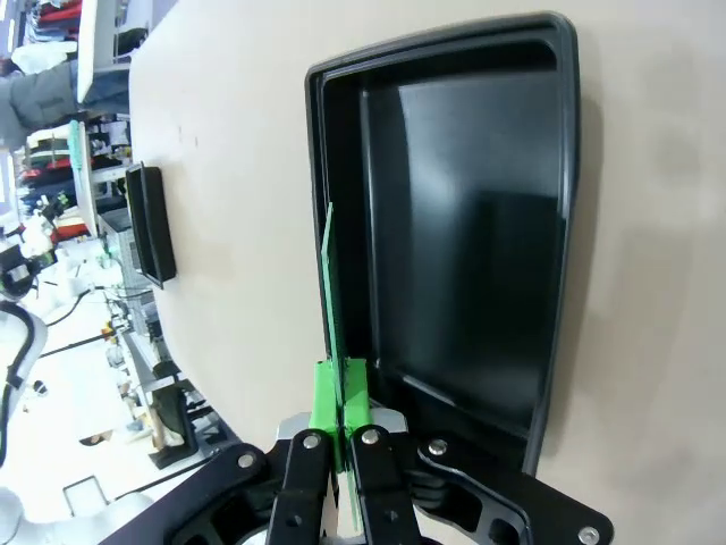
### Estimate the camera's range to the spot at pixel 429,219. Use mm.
196 millimetres

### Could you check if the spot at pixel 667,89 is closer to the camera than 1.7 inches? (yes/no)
no

